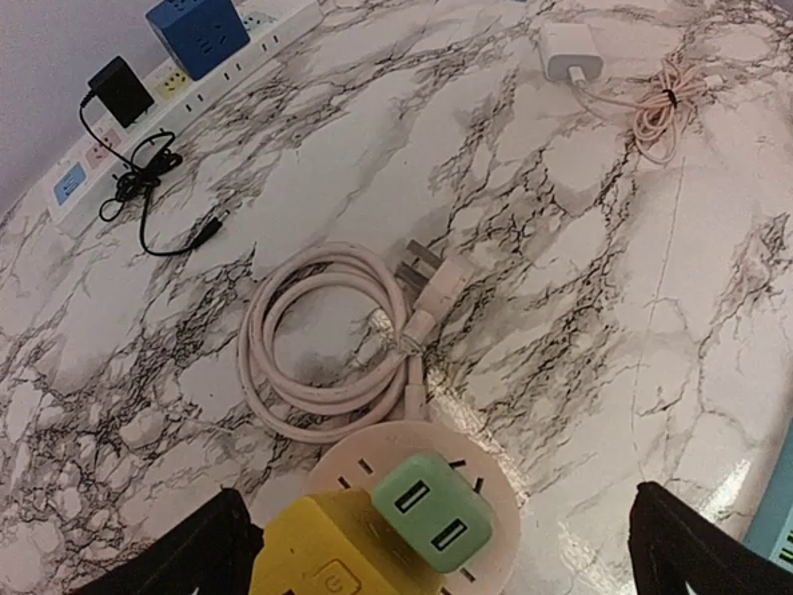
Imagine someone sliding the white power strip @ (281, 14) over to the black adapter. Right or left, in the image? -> left
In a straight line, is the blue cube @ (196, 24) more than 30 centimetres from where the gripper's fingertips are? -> Yes
